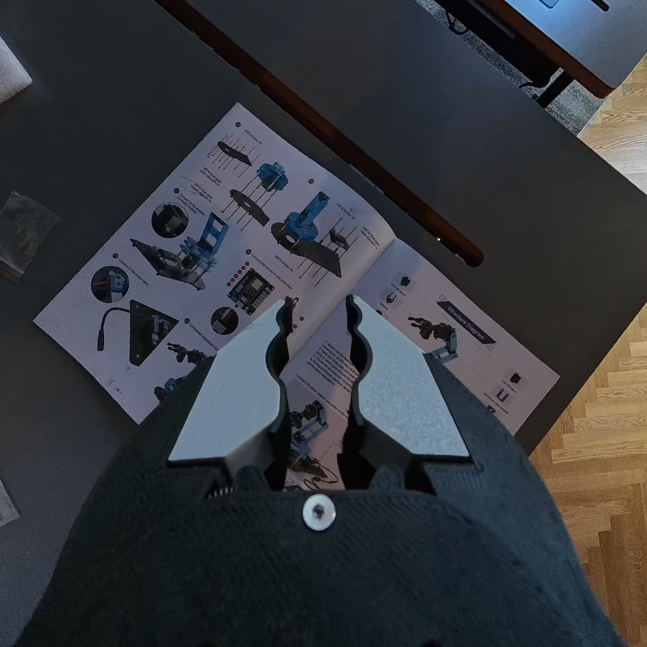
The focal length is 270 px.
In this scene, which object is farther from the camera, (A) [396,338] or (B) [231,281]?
(B) [231,281]

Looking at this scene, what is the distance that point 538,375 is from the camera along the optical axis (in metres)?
0.265

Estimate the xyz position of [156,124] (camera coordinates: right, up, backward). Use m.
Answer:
(-0.162, 0.194, -0.265)

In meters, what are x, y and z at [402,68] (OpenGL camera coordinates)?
(0.081, 0.260, -0.277)

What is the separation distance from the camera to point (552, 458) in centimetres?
133.5

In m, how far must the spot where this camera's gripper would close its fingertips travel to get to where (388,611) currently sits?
0.127

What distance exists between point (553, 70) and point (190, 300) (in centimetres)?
120.1

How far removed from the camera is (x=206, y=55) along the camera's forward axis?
27.0cm

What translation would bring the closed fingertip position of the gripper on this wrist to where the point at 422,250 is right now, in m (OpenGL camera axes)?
(0.100, 0.059, -0.116)

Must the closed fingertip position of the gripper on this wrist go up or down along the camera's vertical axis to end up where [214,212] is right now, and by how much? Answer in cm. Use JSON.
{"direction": "up", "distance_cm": 9.3}

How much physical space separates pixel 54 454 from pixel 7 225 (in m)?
0.217

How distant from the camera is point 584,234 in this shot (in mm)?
275

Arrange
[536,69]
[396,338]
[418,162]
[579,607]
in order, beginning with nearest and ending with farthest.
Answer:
[579,607]
[396,338]
[418,162]
[536,69]

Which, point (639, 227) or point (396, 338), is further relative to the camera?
point (639, 227)

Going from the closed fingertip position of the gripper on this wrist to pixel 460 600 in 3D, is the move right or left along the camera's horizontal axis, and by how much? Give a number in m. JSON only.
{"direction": "right", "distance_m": 0.022}

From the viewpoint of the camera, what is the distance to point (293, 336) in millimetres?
251

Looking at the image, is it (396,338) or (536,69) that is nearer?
(396,338)

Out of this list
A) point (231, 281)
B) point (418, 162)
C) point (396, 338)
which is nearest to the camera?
point (396, 338)

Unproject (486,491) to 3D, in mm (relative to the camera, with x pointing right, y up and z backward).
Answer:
(34, -35, -57)

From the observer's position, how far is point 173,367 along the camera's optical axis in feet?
0.804

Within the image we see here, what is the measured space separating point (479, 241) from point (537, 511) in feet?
0.895

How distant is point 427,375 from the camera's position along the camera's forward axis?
86 mm

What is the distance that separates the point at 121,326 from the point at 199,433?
242 millimetres

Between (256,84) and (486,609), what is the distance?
394 mm

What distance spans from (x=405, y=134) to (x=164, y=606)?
34.6 centimetres

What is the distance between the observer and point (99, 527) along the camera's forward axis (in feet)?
0.170

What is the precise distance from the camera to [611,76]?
2.358 feet
